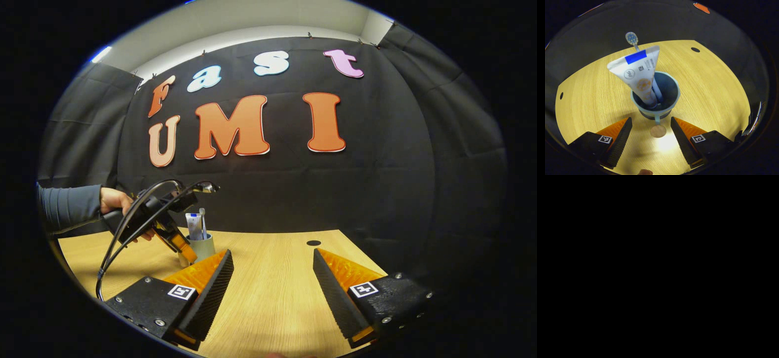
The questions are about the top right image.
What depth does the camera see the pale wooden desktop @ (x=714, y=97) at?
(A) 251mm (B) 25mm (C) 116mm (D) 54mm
A
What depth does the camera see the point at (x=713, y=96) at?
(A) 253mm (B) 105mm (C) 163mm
A
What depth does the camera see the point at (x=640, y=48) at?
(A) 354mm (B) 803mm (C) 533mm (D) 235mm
A
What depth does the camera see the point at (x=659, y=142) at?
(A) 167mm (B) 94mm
A
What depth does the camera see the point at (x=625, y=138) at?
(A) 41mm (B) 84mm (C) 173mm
B
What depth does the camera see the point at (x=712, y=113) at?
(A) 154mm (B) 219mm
B
